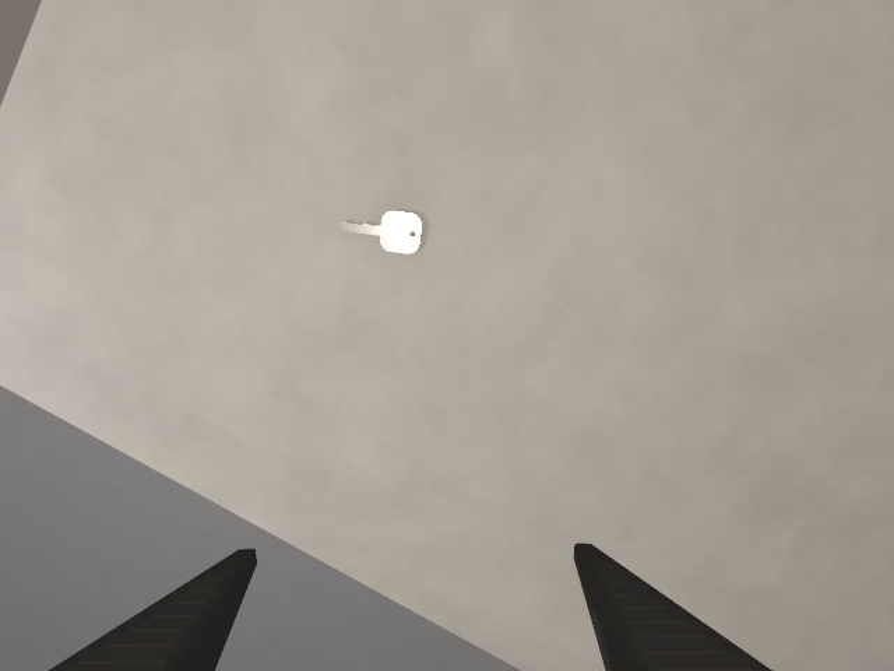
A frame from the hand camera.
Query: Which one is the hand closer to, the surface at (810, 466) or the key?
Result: the key
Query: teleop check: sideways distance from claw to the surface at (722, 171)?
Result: right by 18.7 cm
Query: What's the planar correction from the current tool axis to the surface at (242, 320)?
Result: left by 13.1 cm, up by 1.5 cm
